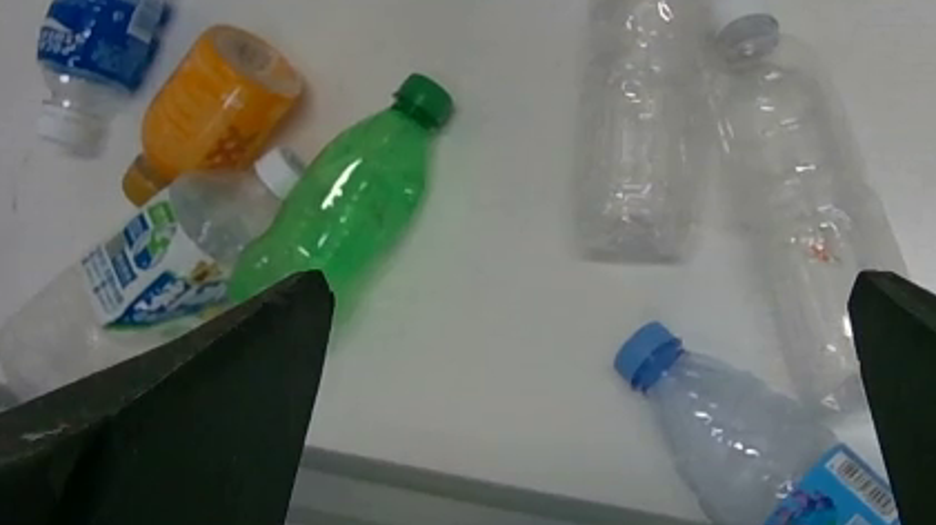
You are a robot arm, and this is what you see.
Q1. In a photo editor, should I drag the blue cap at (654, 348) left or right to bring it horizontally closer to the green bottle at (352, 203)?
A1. Left

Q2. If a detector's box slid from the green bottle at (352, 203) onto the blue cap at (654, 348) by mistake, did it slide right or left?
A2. Right

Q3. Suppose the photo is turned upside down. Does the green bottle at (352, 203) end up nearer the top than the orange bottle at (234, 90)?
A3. Yes

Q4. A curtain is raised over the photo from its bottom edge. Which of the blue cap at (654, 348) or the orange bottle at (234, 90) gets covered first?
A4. The blue cap

